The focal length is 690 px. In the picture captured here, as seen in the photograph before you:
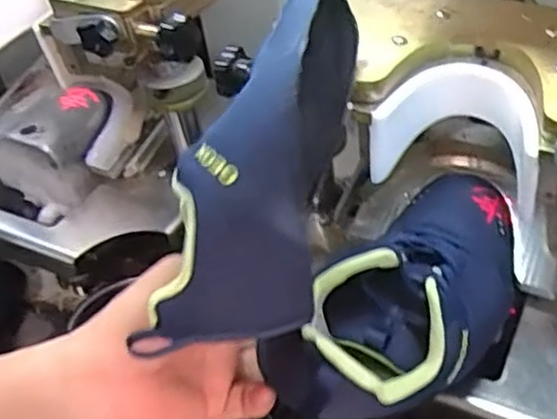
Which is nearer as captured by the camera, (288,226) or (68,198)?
(288,226)

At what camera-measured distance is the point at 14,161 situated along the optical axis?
2.132 feet

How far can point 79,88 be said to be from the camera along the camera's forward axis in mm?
668

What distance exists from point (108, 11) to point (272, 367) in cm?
28.5

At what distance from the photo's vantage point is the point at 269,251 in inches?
12.65

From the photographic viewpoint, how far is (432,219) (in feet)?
1.538

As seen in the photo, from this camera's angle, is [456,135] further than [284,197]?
Yes

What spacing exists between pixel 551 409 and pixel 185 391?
8.67 inches

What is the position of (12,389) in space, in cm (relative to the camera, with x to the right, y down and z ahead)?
(-12.6, 8.5, 35.3)

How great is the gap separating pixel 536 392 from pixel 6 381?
0.302 m

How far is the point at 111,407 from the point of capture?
0.356 m

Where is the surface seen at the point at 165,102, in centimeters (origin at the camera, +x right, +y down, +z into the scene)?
(-9.0, -8.8, 56.5)

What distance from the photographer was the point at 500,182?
0.511m

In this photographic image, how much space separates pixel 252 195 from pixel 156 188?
13.05 inches

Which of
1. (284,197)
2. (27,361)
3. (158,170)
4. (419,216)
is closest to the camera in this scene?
(284,197)

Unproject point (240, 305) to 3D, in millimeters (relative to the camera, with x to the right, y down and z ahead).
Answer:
(-17, 44, 333)

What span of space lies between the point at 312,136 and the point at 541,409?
0.221 meters

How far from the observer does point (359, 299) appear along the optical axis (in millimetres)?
430

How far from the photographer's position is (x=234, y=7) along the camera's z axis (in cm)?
71.0

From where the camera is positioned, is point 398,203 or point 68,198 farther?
point 68,198

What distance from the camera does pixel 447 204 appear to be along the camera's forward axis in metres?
0.482

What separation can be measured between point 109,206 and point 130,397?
0.981 feet

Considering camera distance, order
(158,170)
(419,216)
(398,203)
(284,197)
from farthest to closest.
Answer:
(158,170) → (398,203) → (419,216) → (284,197)
